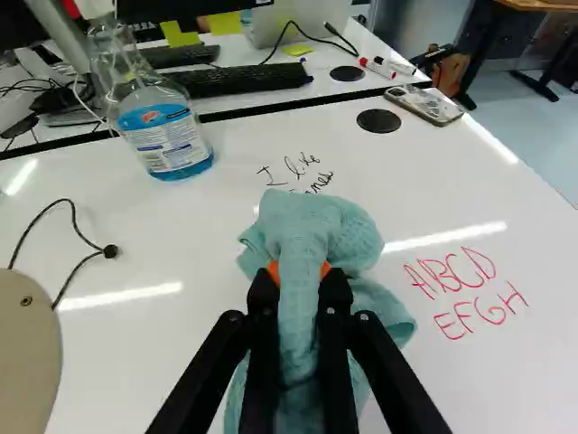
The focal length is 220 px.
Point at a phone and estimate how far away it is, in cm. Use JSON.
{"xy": [440, 112], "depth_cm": 43.7}
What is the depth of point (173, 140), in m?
0.32
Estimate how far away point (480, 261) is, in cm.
26.6
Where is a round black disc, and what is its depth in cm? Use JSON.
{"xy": [377, 121], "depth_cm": 44.2}
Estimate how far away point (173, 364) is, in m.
0.21
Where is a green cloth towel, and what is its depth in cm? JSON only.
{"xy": [300, 231], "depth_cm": 14.7}
